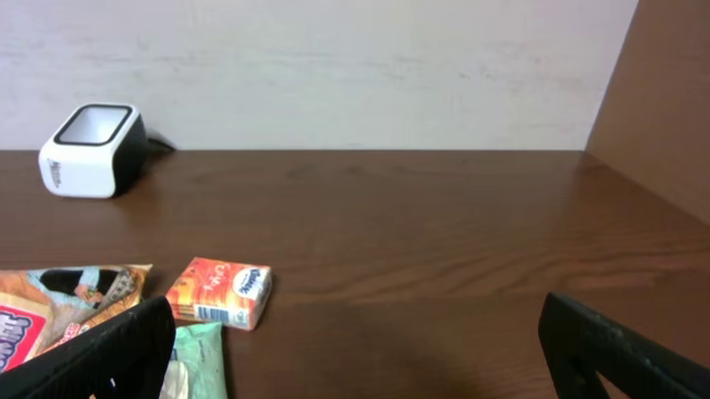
Would you say the orange box at pixel (220,293) is left or right of the gripper?
left
Robot, how far forward along the gripper's axis is the mint pack at pixel (201,360) from your fingertips, in centimeters? No need to be exact. Just the number.
10
how much to move the arm left or right and up or down so it lines up with the mint pack at pixel (201,360)
I need it in centimeters. No need to be exact. Just the number. Positive means left and down.
[10, 13]
Please estimate how far the orange box at pixel (220,293) lies ahead of the gripper tips along its pointing axis. I need it in centimeters. No need to be exact. Just the number.
16
